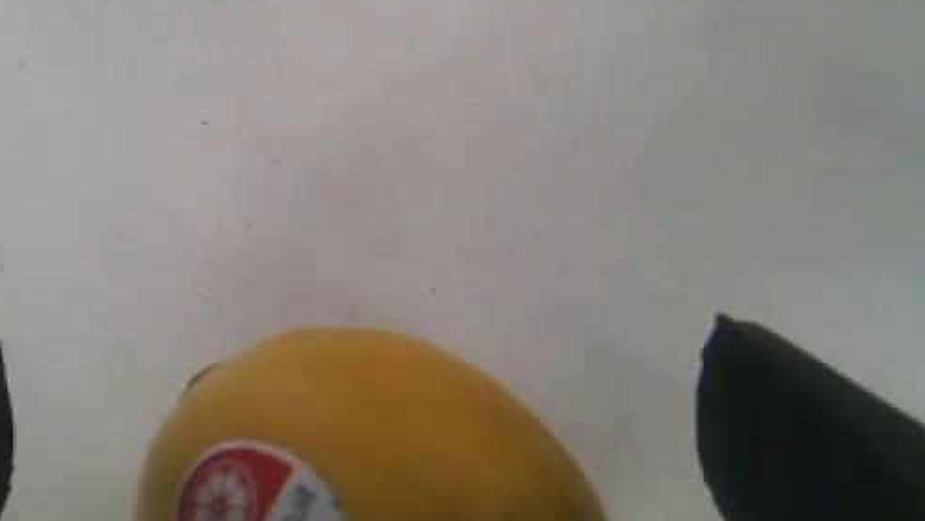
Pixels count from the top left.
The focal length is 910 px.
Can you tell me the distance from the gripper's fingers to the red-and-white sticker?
About 2.4 cm.
